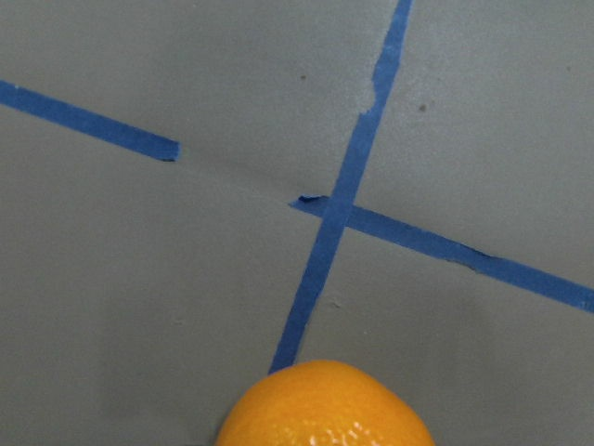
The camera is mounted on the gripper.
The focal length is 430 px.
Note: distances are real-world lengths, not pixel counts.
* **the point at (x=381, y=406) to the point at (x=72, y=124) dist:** 6.4 inches
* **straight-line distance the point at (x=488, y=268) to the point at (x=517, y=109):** 2.9 inches
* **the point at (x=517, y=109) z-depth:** 7.6 inches
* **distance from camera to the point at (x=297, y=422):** 4.8 inches
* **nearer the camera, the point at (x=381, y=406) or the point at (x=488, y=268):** the point at (x=381, y=406)
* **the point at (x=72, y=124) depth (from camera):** 7.1 inches
